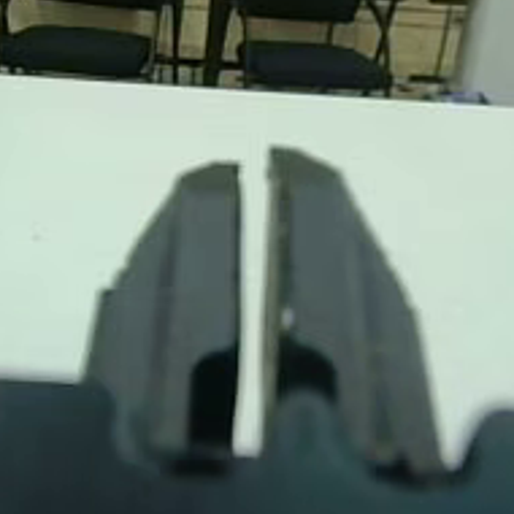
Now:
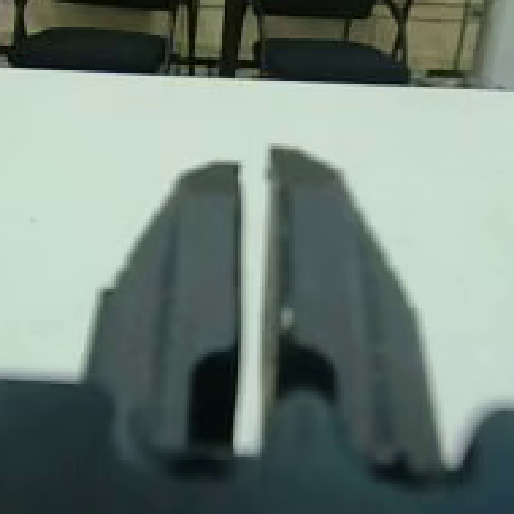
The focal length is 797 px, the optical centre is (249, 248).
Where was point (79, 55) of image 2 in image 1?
[63, 53]
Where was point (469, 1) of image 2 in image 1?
[451, 7]
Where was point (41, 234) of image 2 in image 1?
[46, 250]
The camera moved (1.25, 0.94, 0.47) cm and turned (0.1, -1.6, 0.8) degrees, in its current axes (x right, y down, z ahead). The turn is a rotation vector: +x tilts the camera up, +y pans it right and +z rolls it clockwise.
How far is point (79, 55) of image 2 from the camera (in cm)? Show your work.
Match in image 1: (63, 53)
Lens distortion: small
With the camera's turn undone = (63, 53) rotated by (-0.1, 1.6, -0.8) degrees = (84, 58)
Shift in x = 84 - 79 = 5 px, too small to triangulate
Depth by eye ≈ 246.7 cm
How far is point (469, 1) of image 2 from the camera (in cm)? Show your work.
Match in image 1: (451, 7)
Lens distortion: small
With the camera's turn undone = (451, 7) rotated by (-0.1, 1.6, -0.8) degrees = (471, 4)
Shift in y = 4 - 1 = 3 px, too small to triangulate
Depth by eye ≈ 298.5 cm
